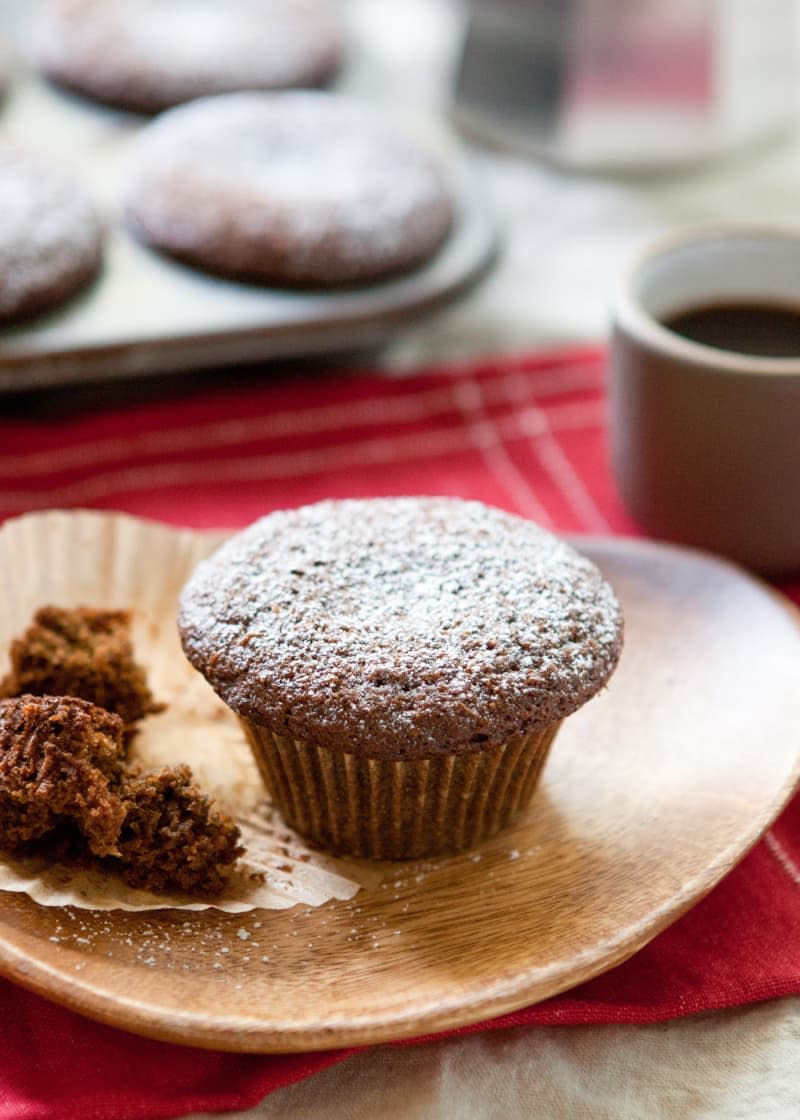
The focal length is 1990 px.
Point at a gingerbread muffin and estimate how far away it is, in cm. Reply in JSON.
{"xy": [400, 663], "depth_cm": 35.0}
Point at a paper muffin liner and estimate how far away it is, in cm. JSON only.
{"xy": [399, 794], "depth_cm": 36.0}
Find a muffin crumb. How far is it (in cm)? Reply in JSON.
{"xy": [174, 834], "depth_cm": 35.1}
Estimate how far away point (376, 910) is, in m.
0.357
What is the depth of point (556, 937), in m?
0.343
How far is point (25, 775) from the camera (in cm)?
34.7
